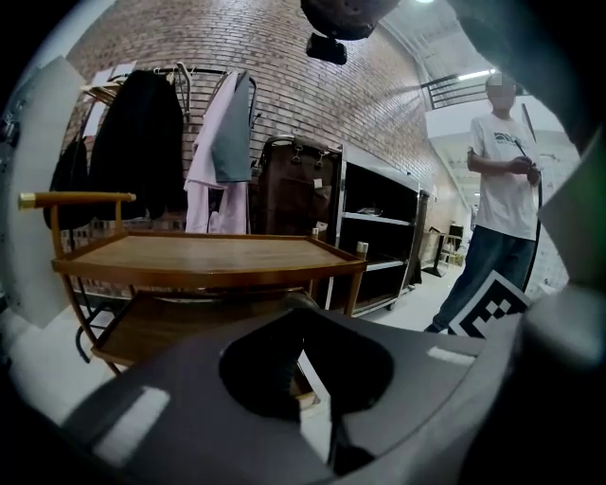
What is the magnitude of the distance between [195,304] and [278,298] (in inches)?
12.06

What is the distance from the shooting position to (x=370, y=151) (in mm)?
1250

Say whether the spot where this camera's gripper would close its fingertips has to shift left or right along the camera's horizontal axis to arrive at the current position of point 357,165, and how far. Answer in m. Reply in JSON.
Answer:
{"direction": "right", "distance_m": 0.250}

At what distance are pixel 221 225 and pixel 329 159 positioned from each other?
545mm

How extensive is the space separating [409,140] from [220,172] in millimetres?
2467

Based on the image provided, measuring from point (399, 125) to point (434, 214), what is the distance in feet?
6.64

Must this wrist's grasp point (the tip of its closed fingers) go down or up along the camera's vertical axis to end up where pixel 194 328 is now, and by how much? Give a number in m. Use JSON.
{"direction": "down", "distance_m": 0.197}

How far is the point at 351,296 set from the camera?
1.052 feet

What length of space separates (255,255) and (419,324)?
1490 mm

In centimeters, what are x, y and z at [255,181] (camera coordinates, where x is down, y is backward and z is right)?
(-36.8, -85.4, -30.4)

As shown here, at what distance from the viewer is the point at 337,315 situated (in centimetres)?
8.2

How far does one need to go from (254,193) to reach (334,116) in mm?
983

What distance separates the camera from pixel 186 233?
1.213 ft

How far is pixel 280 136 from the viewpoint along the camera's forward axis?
1.574 ft

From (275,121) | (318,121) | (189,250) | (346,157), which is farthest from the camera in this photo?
(318,121)

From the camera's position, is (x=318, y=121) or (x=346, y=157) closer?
(x=346, y=157)

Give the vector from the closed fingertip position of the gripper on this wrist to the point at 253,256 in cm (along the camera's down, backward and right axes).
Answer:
(-1.6, -18.6, -11.4)

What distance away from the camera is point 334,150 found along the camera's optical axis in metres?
0.56

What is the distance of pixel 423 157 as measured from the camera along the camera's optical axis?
1821 mm

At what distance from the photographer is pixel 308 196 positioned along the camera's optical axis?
54.2cm

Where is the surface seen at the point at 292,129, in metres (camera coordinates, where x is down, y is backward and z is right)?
(-0.791, -0.883, -0.077)

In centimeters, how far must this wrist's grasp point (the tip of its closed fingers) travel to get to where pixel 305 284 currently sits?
47.4

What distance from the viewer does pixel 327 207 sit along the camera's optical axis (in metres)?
0.60

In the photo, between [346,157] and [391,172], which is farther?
[391,172]

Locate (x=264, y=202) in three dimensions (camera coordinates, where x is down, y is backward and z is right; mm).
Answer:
(-152, -575, -159)

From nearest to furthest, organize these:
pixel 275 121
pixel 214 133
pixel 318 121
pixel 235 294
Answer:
1. pixel 214 133
2. pixel 235 294
3. pixel 275 121
4. pixel 318 121

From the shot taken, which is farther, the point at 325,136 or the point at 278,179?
the point at 325,136
